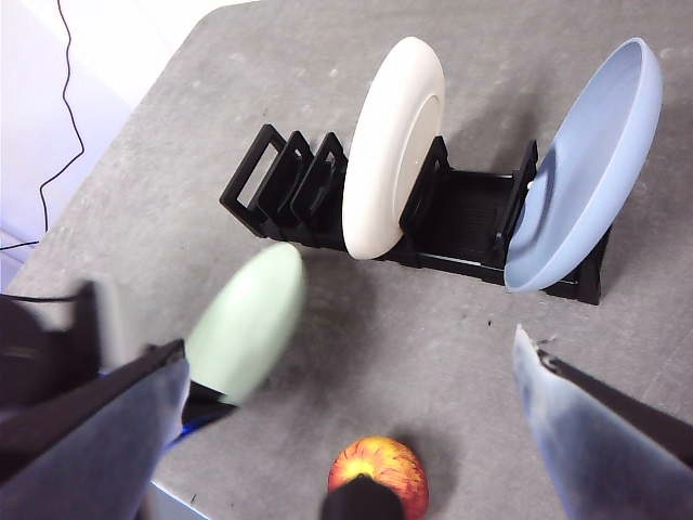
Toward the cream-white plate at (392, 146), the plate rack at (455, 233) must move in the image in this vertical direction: up.
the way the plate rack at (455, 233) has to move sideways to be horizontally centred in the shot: left.
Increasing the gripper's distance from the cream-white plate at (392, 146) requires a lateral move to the left.
